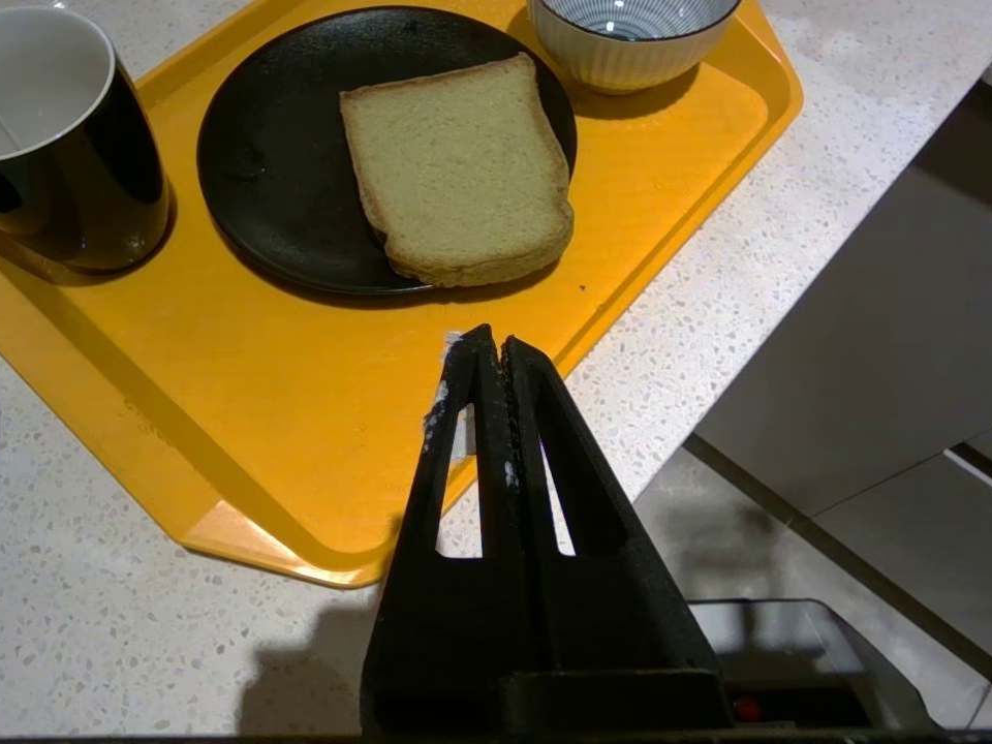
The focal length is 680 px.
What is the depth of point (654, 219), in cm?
36.5
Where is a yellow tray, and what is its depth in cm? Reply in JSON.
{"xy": [240, 391], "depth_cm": 32.3}
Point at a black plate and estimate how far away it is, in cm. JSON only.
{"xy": [272, 146], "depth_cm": 37.5}
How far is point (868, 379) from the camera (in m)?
0.76
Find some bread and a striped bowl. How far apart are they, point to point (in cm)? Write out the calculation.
Bread: pixel (460, 166), depth: about 34.8 cm
Striped bowl: pixel (625, 42), depth: about 33.9 cm
Gap across the image: about 10.2 cm
Depth gap = 34.8 - 33.9 = 0.9 cm
Straight-line distance = sqrt(gap across the image^2 + depth gap^2) = sqrt(10.2^2 + 0.9^2) = 10.2 cm
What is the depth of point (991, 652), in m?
0.97
